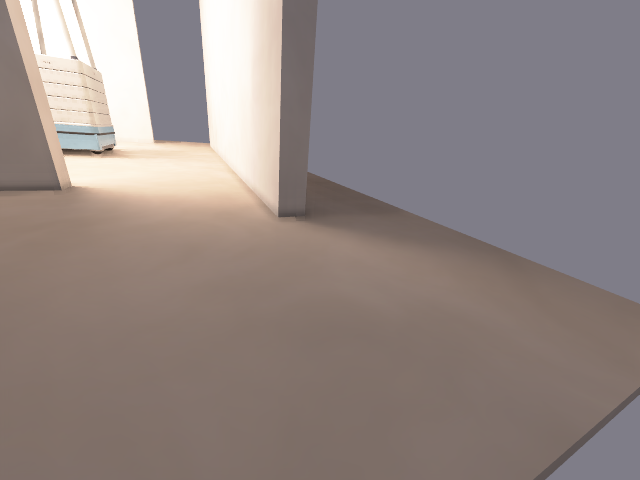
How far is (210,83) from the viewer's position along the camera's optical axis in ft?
9.401

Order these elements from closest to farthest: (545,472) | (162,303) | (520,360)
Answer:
(545,472), (520,360), (162,303)

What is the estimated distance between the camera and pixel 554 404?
0.306 m

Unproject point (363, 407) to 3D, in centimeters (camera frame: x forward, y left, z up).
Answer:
(28.4, -4.8, -18.6)

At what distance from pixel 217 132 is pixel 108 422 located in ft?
9.350

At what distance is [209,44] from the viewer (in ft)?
8.399

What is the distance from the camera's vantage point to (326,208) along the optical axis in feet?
3.471

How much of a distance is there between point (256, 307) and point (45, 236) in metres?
0.591

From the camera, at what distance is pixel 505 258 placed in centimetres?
71.5

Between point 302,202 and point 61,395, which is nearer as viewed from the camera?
point 61,395

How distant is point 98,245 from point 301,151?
59.8 centimetres

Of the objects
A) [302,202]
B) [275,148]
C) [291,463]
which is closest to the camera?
[291,463]

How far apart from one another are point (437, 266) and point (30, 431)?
69.3 centimetres

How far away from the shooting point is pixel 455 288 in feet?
1.772

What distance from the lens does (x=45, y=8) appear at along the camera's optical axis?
8.832 ft

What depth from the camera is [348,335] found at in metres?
0.386

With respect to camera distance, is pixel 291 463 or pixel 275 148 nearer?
pixel 291 463

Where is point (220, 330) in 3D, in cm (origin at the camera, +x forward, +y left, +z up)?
(37.4, 14.6, -13.2)

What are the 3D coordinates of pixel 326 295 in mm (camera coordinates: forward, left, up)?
(478, -12, -104)

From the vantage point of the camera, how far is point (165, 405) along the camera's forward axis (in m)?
0.268

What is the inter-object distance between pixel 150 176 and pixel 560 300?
1.713 m

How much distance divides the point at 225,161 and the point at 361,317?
7.083ft

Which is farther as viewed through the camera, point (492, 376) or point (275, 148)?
point (275, 148)
